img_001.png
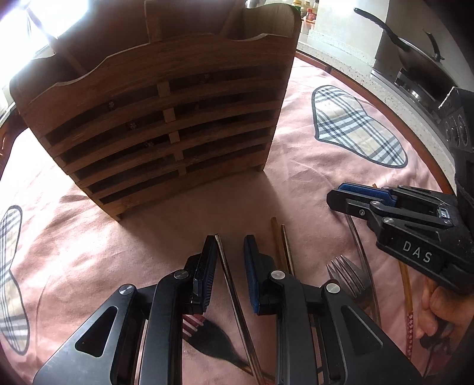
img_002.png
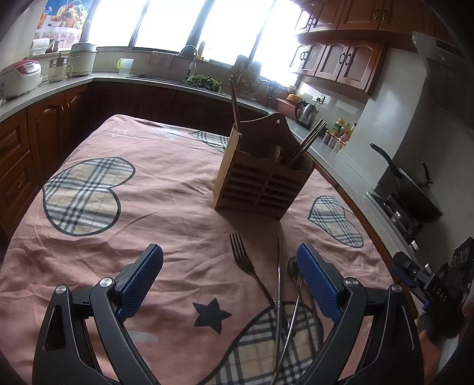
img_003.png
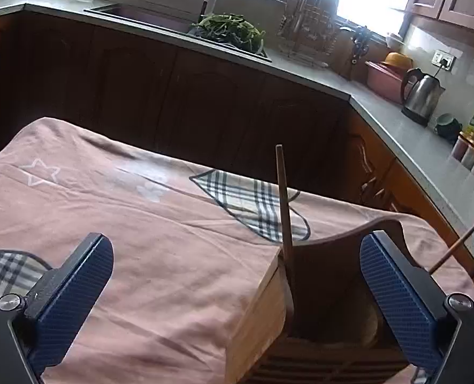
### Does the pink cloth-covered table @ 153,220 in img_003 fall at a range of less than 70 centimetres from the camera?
yes

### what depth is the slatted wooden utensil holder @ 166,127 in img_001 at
8.8 centimetres

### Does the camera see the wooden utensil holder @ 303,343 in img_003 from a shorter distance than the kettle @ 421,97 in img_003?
yes

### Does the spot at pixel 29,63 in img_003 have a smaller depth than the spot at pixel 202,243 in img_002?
no

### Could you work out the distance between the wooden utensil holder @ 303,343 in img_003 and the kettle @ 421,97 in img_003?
143.2 centimetres

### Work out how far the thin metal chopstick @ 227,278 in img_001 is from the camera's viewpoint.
11.3 centimetres

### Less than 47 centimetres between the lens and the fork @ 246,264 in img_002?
yes

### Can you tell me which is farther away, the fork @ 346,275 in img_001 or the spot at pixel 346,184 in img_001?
the spot at pixel 346,184 in img_001

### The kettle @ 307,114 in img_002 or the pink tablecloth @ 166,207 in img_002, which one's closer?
the pink tablecloth

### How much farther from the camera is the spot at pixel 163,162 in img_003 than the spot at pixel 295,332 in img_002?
34.4 centimetres

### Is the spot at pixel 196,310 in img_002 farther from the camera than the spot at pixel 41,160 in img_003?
no

